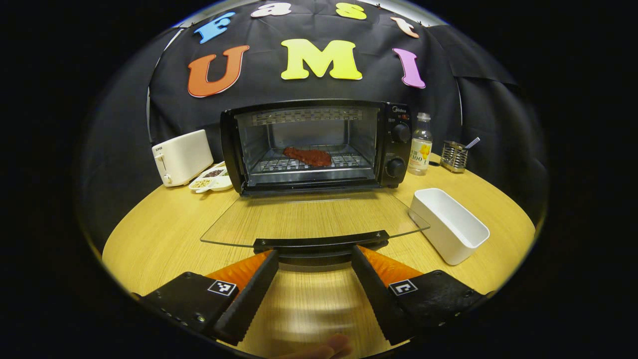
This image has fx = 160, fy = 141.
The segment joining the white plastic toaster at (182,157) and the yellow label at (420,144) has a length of 25 inches.
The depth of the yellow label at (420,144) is 12 inches.
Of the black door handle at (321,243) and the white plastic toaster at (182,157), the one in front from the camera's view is the black door handle.
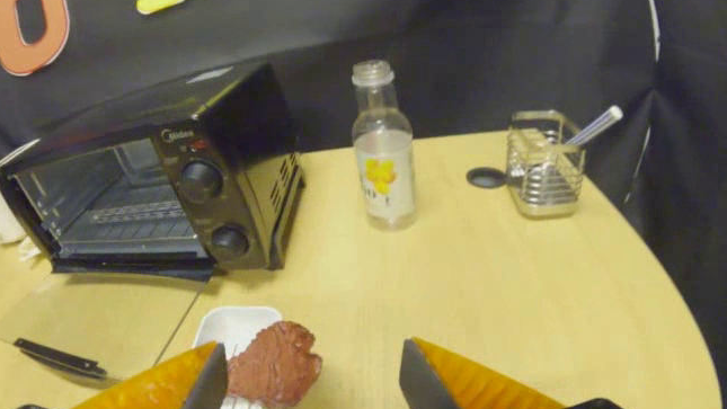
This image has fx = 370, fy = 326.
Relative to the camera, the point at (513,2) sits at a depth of 20 inches.
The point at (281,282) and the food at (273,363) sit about 7 inches from each other.
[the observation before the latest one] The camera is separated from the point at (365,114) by 10 inches.
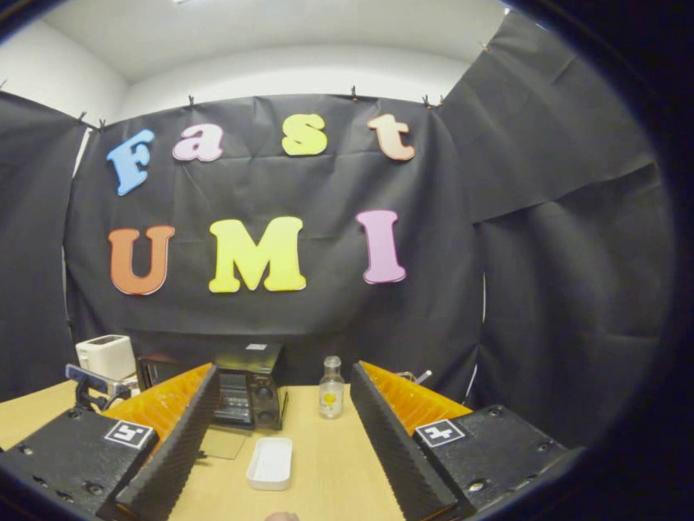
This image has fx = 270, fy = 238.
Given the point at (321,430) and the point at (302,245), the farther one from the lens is the point at (302,245).
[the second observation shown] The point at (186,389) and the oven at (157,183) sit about 19 inches from each other.
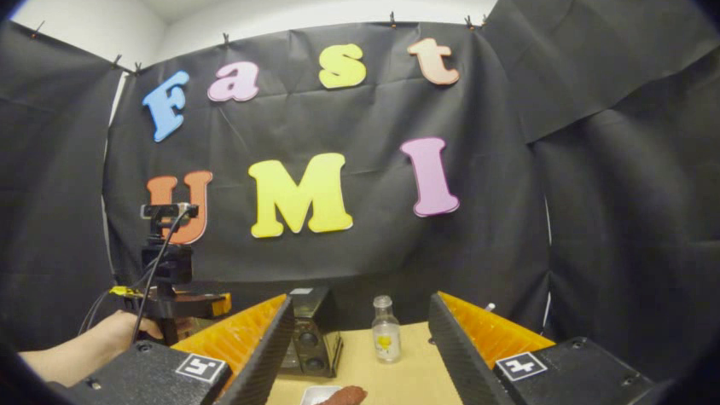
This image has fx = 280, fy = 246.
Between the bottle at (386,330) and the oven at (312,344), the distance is 7 inches.
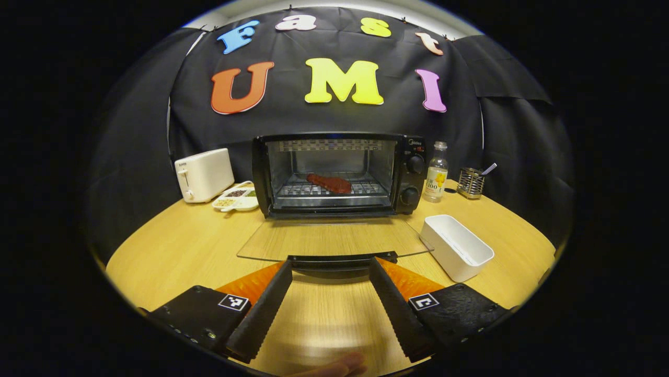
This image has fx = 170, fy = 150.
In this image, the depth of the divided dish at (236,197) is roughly 16 inches.
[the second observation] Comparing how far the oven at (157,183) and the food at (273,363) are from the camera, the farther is the oven.
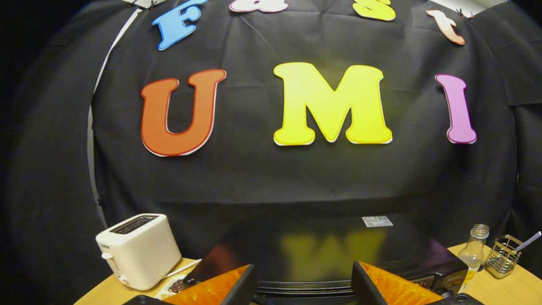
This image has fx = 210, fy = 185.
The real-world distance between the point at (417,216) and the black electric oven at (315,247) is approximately 17 inches.
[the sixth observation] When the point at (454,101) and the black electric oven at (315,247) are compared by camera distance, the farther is the point at (454,101).
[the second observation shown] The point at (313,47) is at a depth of 23 inches.
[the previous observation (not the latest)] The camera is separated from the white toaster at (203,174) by 14 inches.
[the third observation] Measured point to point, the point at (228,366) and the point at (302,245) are 22 inches apart.
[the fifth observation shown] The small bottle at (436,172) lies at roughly 14 inches from the camera.
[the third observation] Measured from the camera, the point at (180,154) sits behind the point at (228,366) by 16 inches.
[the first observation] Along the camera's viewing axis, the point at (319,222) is 9 inches out.
